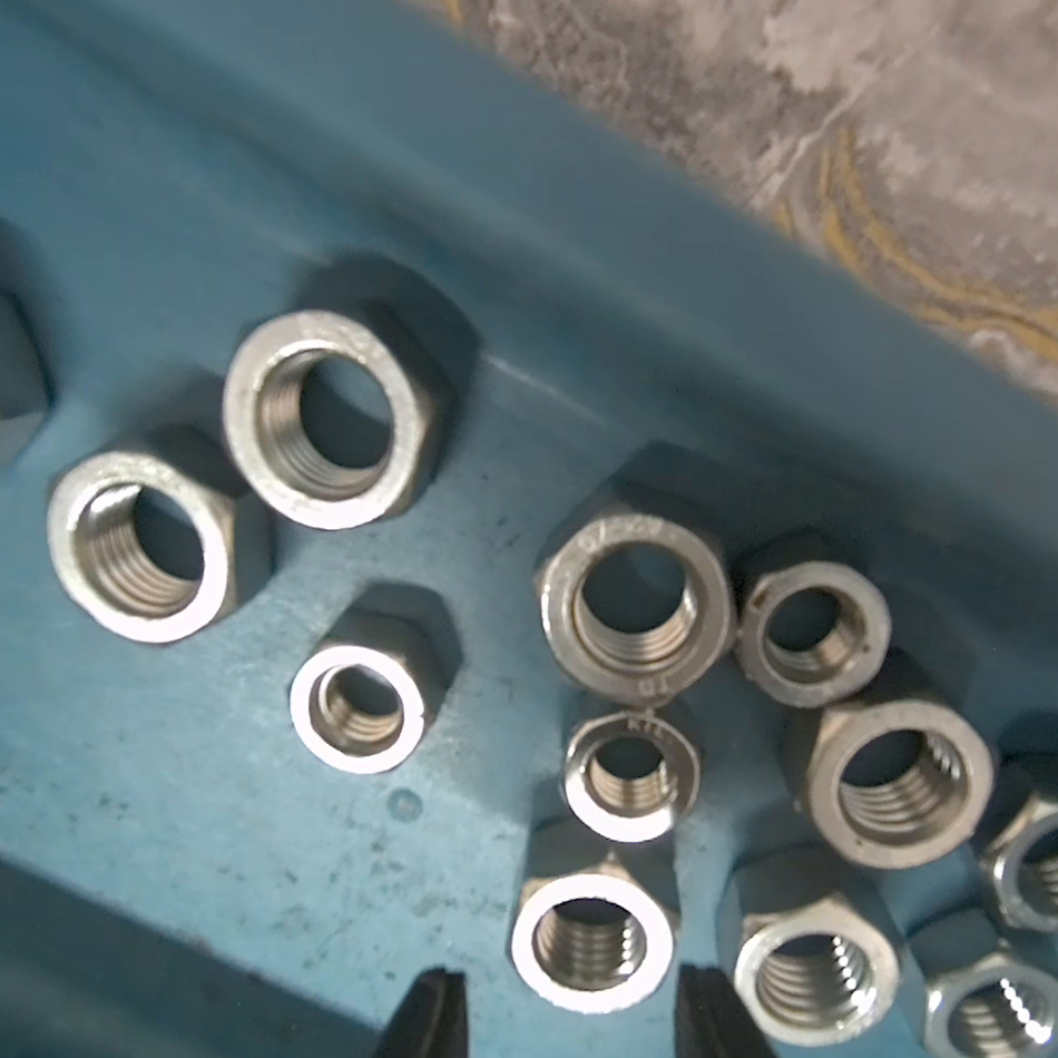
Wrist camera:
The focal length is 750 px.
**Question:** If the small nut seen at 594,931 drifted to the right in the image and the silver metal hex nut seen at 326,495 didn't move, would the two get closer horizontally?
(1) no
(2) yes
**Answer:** (1) no

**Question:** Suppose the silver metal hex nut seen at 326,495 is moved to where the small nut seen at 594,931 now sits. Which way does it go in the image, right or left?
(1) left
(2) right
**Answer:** (2) right

